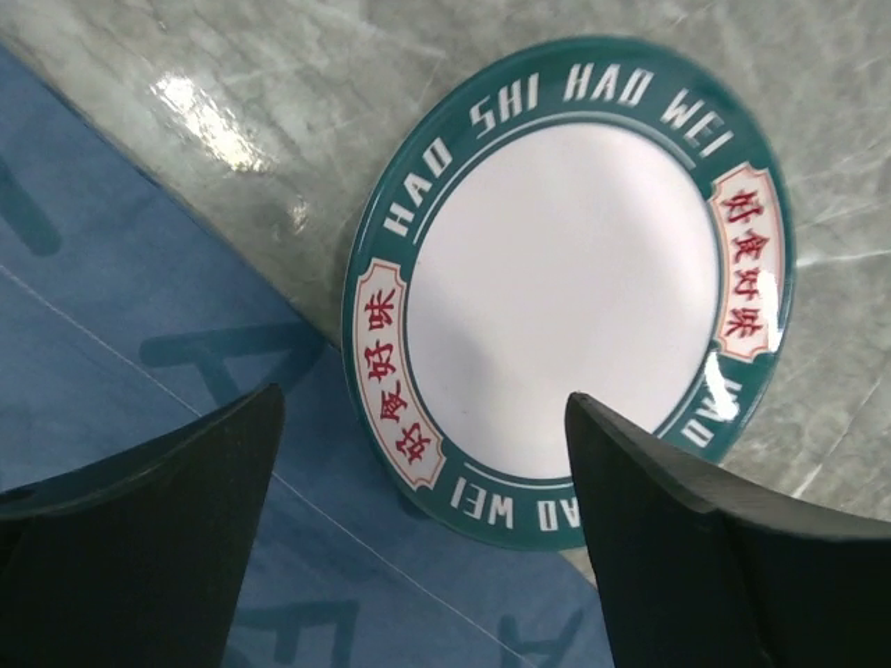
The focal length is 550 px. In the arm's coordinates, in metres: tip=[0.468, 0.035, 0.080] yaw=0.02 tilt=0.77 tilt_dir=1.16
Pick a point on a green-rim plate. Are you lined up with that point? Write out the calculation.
Green-rim plate: at (584, 265)
Going straight down, the gripper lands at: (379, 364)
Gap right in the image: about 0.089 m
Gap up in the image: about 0.033 m
Image right, in the arm's axes = (cos(yaw), sin(yaw)) = (cos(0.02), sin(0.02)) = (1.000, 0.020)
Image up, in the arm's axes = (-sin(yaw), cos(yaw)) = (-0.020, 1.000)
Move = gap right * image right + gap up * image up = 0.089 * (1.000, 0.020) + 0.033 * (-0.020, 1.000) = (0.088, 0.035) m
New position = tip + move = (0.468, 0.035) + (0.088, 0.035) = (0.556, 0.070) m
Distance to move = sqrt(0.088^2 + 0.035^2) = 0.095 m
Lined up (within 0.02 m)? 0.095 >= 0.02, so no
